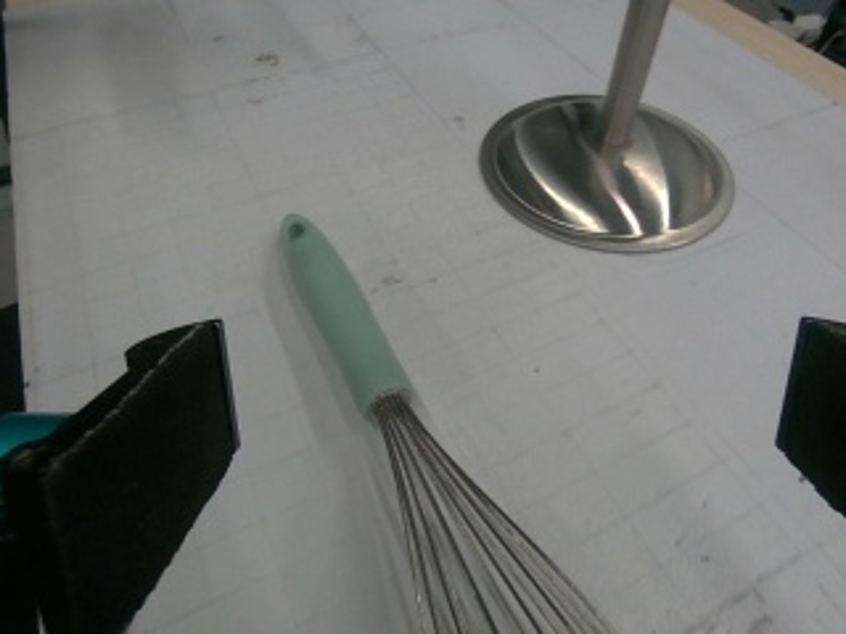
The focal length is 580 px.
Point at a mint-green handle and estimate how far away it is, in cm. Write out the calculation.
Pixel: (334, 297)
Edges: (314, 323), (364, 297)
Span in the image = √((364 − 314)² + (323 − 297)²) = 56 px
Physical span ≈ 2.3 cm
Distance from the camera = focal length × physical span ÷ span in the image = 580 × 2.3 ÷ 56 = 23.8 cm
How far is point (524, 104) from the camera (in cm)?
37.9
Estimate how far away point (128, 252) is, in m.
0.291
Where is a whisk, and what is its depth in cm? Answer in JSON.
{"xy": [493, 587], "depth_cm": 19.4}
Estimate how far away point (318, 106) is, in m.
0.377
